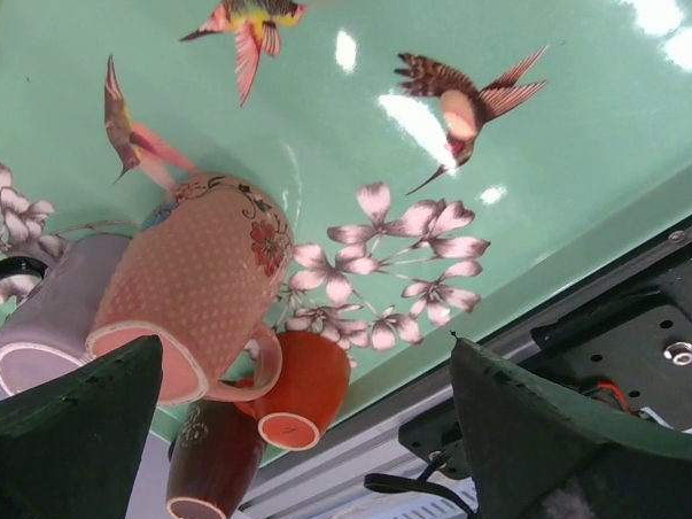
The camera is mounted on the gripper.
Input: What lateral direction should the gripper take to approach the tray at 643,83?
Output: right
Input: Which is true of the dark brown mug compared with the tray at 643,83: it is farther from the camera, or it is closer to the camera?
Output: farther
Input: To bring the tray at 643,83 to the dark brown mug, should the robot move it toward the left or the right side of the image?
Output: left
